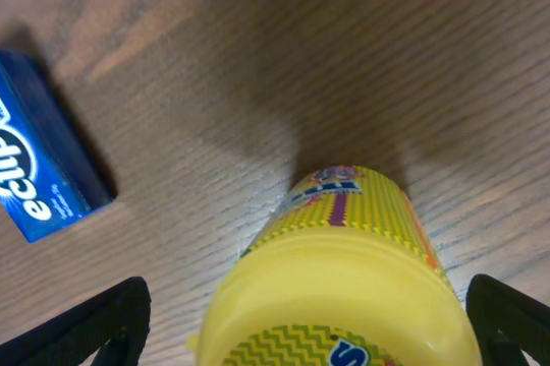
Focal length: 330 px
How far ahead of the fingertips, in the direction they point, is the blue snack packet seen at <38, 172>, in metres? The blue snack packet seen at <38, 172>: 0.06 m.
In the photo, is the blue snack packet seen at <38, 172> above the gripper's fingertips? Yes.
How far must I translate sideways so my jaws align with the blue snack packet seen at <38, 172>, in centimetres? Maybe 11 cm left.
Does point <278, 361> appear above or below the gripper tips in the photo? Point <278, 361> appears below the gripper tips in the photo.
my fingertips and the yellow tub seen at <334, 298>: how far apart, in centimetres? Estimated at 5 cm.
